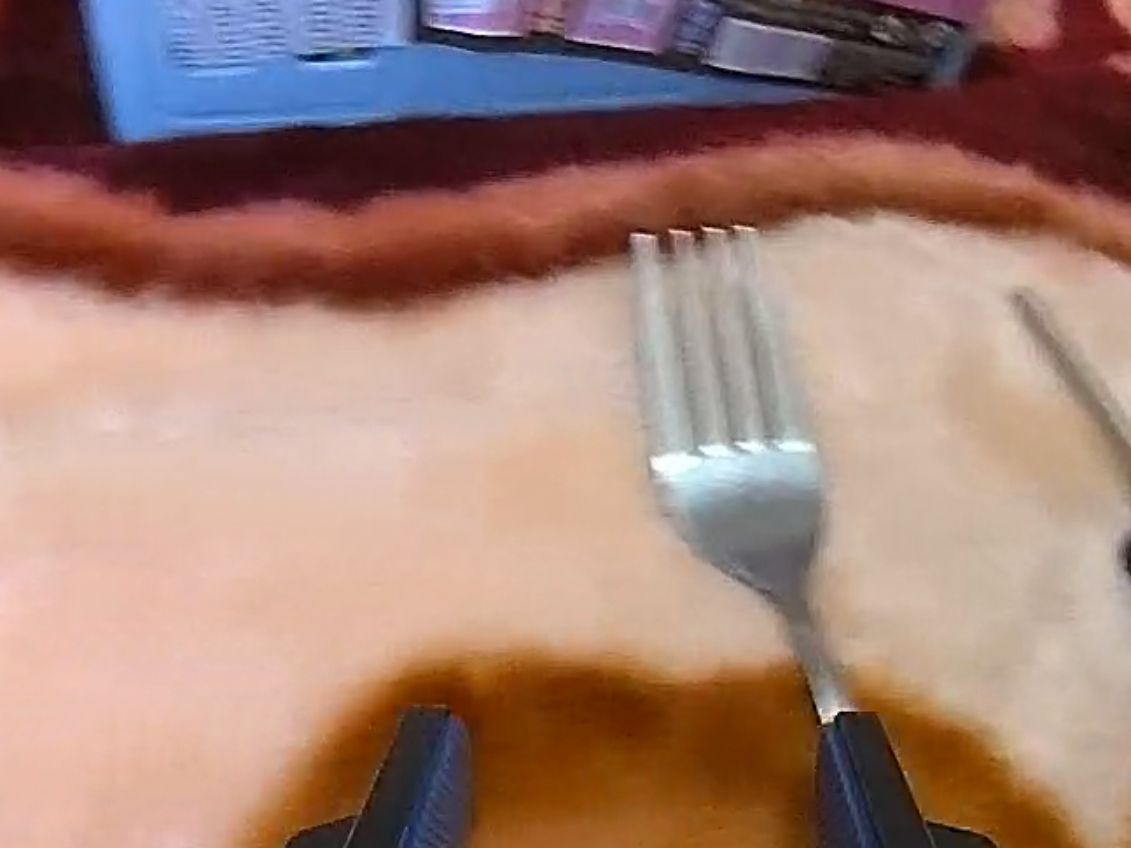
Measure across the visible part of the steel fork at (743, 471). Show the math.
Physical size ≈ 2.6 cm
Edge pixels: (651, 483), (821, 461)
Apparent size = √((821 − 651)² + (483 − 461)²) = 171 px
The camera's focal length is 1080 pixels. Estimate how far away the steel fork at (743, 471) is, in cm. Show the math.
Distance from the camera = focal length × physical size / apparent size = 1080 × 2.6 / 171 = 16.4 cm
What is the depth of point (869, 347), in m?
0.174
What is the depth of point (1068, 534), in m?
0.162
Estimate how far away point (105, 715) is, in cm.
11.9
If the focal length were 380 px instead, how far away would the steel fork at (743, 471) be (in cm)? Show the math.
Distance from the camera = focal length × physical size / apparent size = 380 × 2.6 / 171 = 5.8 cm
